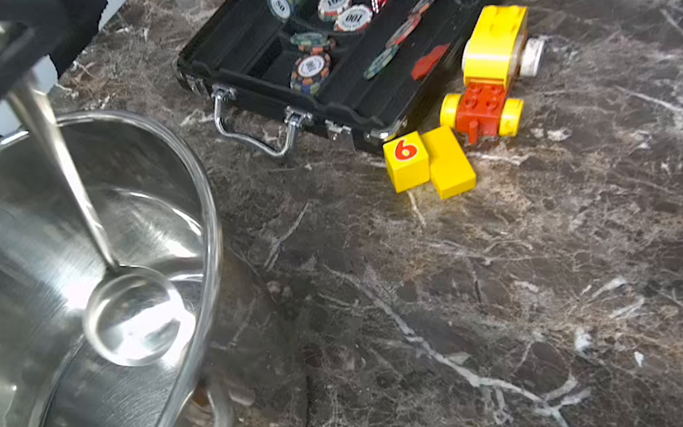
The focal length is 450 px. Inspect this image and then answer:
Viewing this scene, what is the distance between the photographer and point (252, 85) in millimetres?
460

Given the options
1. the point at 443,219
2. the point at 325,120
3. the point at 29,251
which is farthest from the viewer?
the point at 325,120

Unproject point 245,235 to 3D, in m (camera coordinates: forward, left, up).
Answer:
(0.402, 0.090, -0.020)

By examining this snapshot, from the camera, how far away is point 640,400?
0.893 feet

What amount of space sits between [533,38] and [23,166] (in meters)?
0.434

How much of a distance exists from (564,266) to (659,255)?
0.056 meters

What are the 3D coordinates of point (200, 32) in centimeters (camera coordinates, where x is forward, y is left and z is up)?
(52.4, 16.4, 18.7)

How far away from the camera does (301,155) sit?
0.441m

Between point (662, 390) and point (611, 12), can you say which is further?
point (611, 12)

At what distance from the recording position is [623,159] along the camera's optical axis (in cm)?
36.7

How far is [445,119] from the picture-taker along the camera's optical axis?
40.3 cm

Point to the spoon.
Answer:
[67,165]

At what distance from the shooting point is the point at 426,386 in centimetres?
29.7

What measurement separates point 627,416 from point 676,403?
0.087 ft

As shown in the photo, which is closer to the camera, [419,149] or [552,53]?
[419,149]

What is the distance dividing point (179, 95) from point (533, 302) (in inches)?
17.29

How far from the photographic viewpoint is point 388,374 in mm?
306

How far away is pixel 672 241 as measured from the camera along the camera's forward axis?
324 mm
